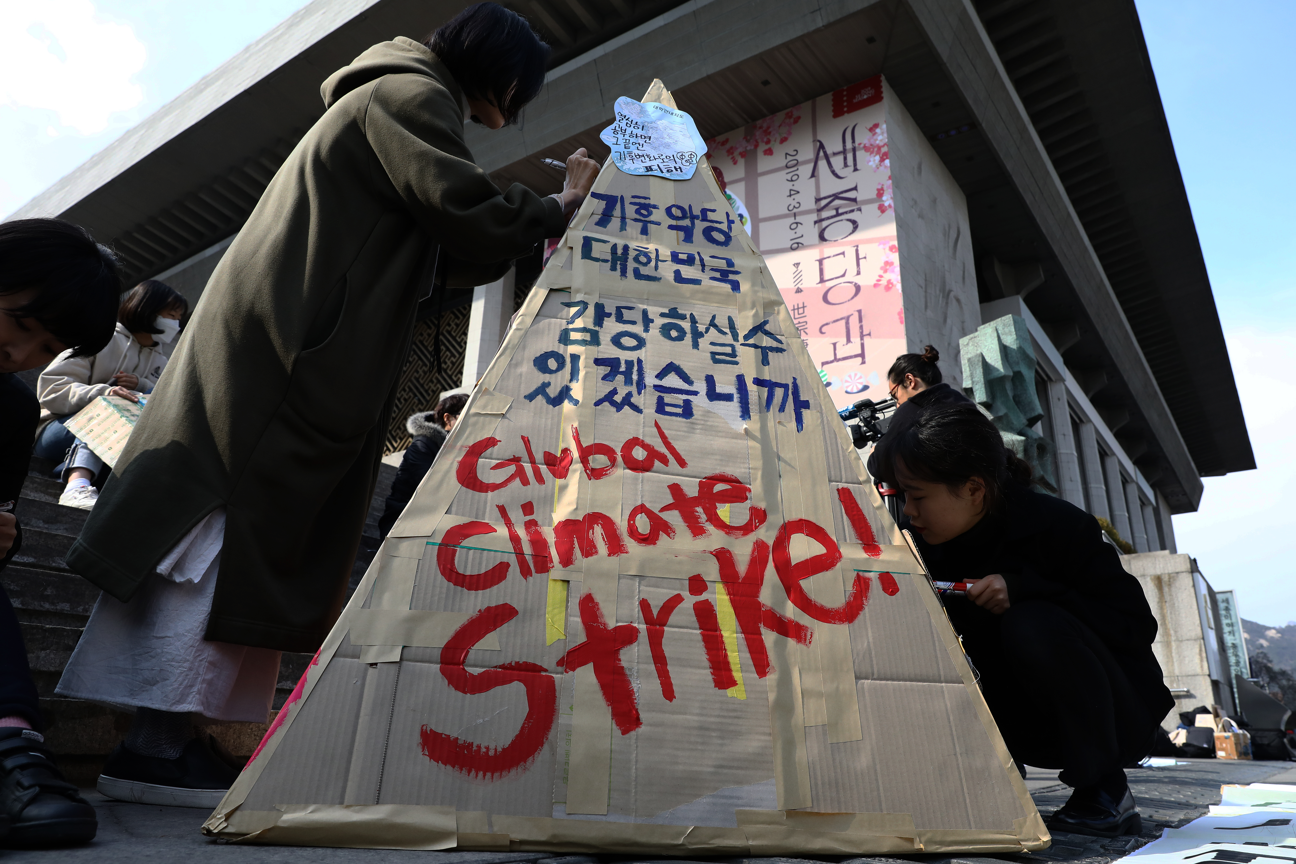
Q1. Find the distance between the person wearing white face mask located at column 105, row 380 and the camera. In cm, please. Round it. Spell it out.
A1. Three hundred forty-three centimetres.

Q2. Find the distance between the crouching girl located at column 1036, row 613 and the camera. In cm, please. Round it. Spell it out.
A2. One hundred eighty-nine centimetres.

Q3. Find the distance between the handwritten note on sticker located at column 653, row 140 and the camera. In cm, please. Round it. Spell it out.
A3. Two hundred seventeen centimetres.

